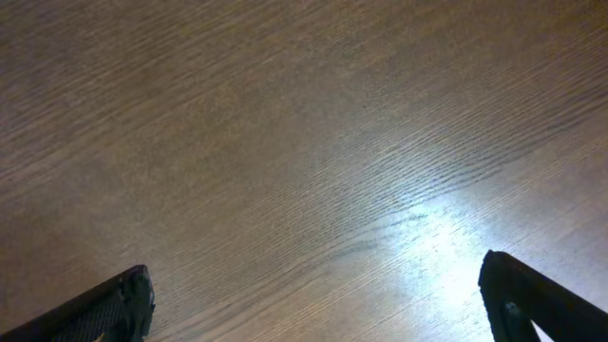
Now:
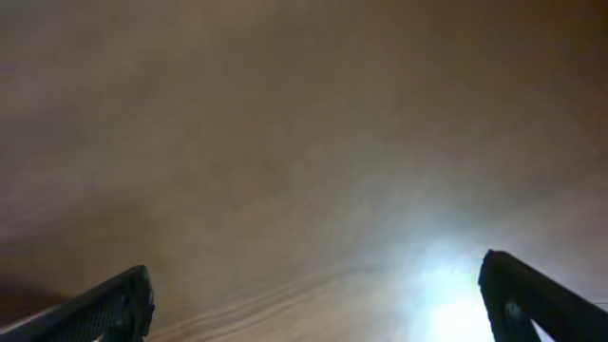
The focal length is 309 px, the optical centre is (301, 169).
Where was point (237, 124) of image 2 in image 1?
[162, 88]
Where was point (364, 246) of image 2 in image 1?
[352, 222]
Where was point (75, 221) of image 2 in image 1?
out of view
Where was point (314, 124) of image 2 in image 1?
[272, 75]
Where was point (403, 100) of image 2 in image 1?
[388, 27]
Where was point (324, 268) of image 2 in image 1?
[306, 254]
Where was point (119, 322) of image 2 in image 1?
on the gripper
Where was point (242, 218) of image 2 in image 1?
[194, 213]
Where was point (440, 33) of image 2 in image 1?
out of view
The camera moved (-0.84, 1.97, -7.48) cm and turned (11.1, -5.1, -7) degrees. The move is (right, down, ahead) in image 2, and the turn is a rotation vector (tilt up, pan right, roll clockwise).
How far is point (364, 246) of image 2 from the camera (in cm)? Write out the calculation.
Same point in image 1: (352, 222)
Lens distortion: small
With the camera's turn undone = (352, 222) rotated by (-11.1, 5.1, 7) degrees = (373, 296)
Disparity in y = 296 - 246 = 50 px
Pixels from centre = 296 - 169 = 127 px
Depth = (focal length * move down - pixels from centre * move ahead) / disparity = (309 * 1.97 - 127 * (-7.48)) / 50 = (608.73 - (-949.96)) / 50 = 1558.69 / 50 = 31.2 cm
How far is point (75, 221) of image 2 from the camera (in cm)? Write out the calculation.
Same point in image 1: out of view, so can't triangulate
Estimated depth ~ 28.7 cm
